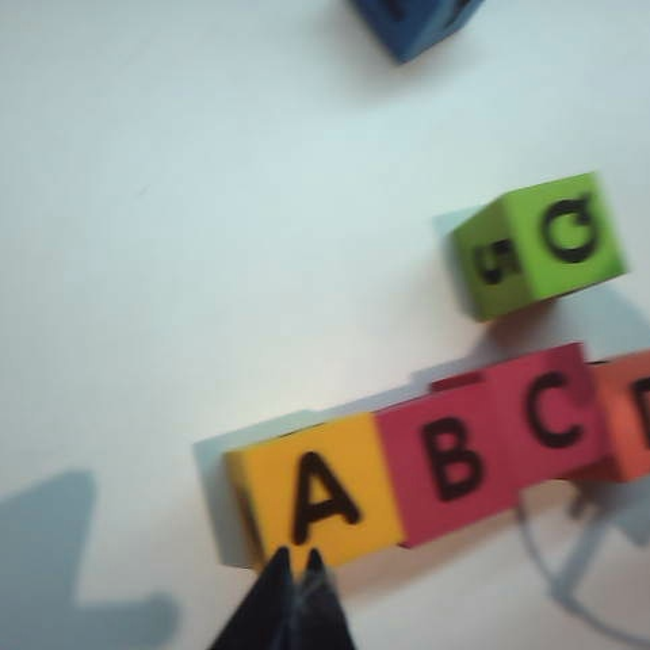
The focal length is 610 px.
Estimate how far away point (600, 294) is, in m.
0.34
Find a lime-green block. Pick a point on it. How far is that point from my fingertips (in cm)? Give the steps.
Where the fingertips would meet: pixel (296, 573), depth ≈ 9.5 cm
Lime-green block: pixel (538, 245), depth ≈ 26.7 cm
Ahead = object depth - fingertip depth = 26.7 - 9.5 = 17.2 cm
Right of the fingertips ≈ 8.8 cm
Down from the fingertips ≈ -7.3 cm
Distance = sqrt(ahead^2 + right^2 + down^2) = sqrt(17.2^2 + 8.8^2 + (-7.3)^2) = 20.7 cm
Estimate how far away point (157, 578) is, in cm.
24.5
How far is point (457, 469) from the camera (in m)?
0.24
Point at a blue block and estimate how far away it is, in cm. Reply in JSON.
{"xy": [412, 20], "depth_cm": 29.1}
